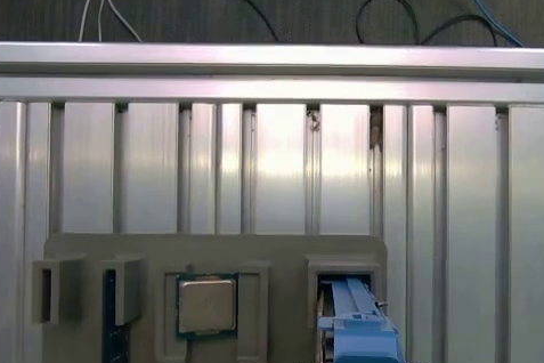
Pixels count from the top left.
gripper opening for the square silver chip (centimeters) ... 3.2
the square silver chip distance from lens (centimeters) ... 26.3
